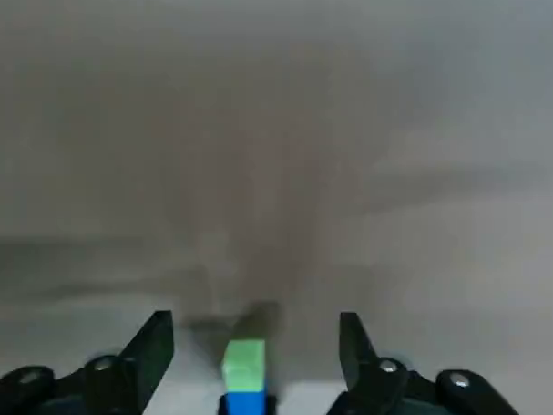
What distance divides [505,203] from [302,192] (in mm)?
103

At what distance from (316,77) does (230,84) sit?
0.041 meters

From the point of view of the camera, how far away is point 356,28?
0.160m

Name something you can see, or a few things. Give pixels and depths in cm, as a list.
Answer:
- green cube (244, 363): 17.8 cm

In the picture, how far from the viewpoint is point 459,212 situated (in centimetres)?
17.7

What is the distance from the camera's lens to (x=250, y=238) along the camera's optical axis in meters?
0.187

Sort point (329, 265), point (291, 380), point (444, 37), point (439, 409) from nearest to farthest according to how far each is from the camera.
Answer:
point (439, 409), point (444, 37), point (329, 265), point (291, 380)

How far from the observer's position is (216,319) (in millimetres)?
202

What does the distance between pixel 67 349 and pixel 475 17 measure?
0.283 m

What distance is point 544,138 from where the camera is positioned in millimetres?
170

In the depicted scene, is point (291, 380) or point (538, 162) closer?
point (538, 162)

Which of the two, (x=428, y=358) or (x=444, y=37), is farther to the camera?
(x=428, y=358)

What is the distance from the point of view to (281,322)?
200 millimetres

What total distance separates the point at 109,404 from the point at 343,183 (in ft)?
0.436

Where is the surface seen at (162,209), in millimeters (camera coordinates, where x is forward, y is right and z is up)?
(185, -60, -1)

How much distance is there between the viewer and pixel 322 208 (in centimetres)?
18.0

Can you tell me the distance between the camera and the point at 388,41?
0.528 feet

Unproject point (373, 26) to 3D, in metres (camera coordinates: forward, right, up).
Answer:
(0.160, 0.044, 0.082)
